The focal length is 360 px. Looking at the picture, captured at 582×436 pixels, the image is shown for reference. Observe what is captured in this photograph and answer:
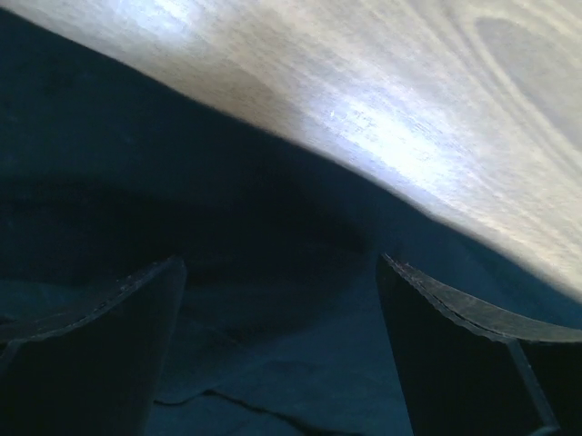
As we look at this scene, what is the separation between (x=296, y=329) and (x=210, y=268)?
51 mm

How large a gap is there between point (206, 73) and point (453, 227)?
0.133 metres

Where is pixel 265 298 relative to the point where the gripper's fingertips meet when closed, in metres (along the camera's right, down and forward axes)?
(-0.007, 0.018, 0.011)

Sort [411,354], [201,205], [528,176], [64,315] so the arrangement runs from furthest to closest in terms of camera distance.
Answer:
[528,176] → [201,205] → [411,354] → [64,315]

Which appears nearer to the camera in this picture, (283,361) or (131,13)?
(131,13)

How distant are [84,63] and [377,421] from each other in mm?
219

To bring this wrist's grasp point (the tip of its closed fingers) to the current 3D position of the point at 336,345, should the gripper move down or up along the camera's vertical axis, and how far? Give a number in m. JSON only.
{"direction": "down", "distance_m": 0.044}

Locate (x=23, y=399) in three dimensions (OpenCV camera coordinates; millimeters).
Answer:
(-49, 32, 64)

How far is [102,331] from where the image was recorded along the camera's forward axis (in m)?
0.088

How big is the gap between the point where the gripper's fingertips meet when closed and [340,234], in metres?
0.030

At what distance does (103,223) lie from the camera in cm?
14.0

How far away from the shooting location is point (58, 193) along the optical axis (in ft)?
0.435

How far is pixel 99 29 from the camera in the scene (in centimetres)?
11.5

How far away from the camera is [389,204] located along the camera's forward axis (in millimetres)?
162

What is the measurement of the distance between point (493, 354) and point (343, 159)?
99 mm

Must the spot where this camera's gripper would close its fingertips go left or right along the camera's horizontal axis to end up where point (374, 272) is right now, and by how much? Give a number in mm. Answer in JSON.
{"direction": "right", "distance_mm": 43}

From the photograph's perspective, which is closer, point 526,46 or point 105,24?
point 105,24

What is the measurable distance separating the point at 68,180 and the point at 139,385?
7.9 centimetres

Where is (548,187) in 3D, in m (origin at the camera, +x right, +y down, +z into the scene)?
(0.129, -0.018, 0.178)

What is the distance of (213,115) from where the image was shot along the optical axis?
0.132 m

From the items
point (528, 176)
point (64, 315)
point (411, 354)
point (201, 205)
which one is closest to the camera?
point (64, 315)

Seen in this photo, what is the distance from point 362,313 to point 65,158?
140mm

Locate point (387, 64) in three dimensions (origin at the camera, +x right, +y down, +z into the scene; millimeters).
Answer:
(37, -62, 138)

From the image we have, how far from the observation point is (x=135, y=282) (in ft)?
0.365

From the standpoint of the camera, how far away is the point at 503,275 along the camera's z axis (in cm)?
19.4

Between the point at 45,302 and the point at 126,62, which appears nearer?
the point at 126,62

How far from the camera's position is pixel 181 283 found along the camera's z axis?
15.1cm
